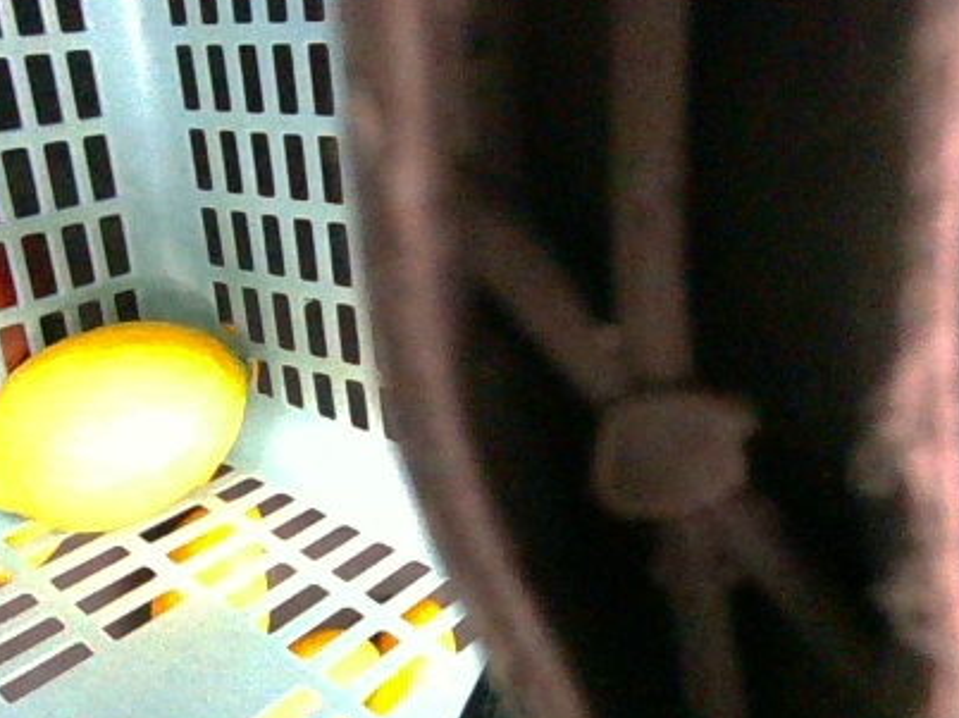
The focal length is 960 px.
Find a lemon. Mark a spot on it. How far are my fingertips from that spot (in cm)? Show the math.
Where the fingertips would meet: pixel (595, 559), depth ≈ 10.2 cm
Lemon: pixel (110, 425), depth ≈ 29.2 cm
Forward = object depth − fingertip depth = 29.2 − 10.2 = 19.0 cm
Right of the fingertips ≈ -13.2 cm
Down from the fingertips ≈ -0.1 cm
Distance = √(forward² + right² + down²) = √(19.0² + (-13.2)² + (-0.1)²) = 23.1 cm
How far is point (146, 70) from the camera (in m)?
0.309
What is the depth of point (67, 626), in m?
0.269
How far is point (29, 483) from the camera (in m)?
0.294
